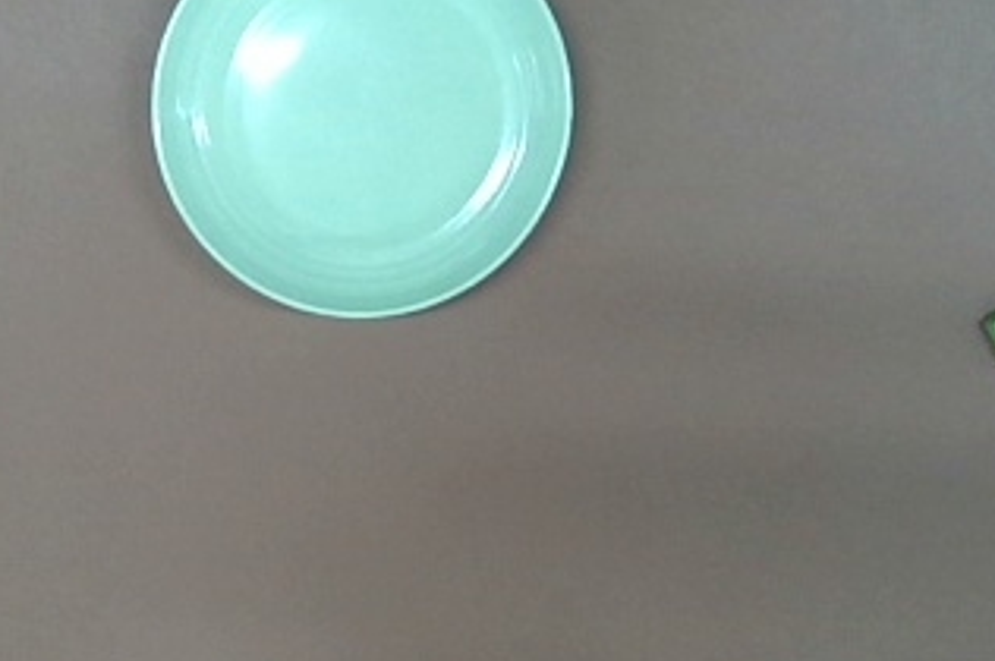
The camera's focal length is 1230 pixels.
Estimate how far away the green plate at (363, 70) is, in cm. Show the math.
Actual size ~ 20.0 cm
Edges: (152, 107), (571, 107)
Apparent size = 571 - 152 = 419 px
Distance = focal length * actual size / apparent size = 1230 * 20.0 / 419 = 58.7 cm
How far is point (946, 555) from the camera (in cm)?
63.0
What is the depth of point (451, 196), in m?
0.607
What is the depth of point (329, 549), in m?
0.642
